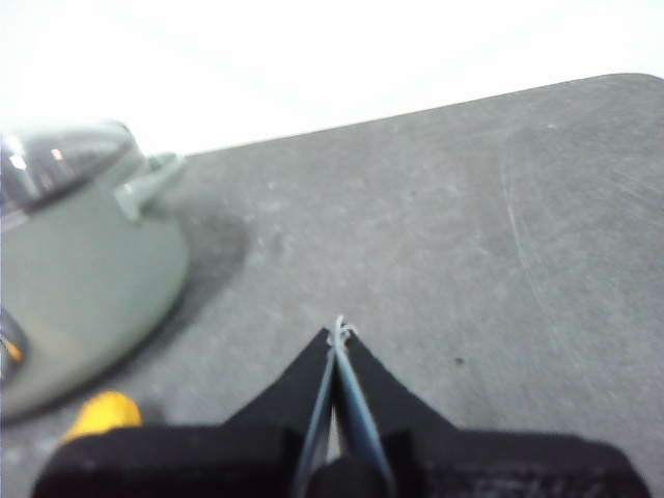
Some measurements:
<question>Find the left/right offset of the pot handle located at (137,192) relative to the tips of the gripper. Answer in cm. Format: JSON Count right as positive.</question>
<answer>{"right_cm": -13.9}</answer>
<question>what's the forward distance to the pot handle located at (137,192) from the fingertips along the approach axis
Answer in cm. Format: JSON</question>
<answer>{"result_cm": 20.0}</answer>
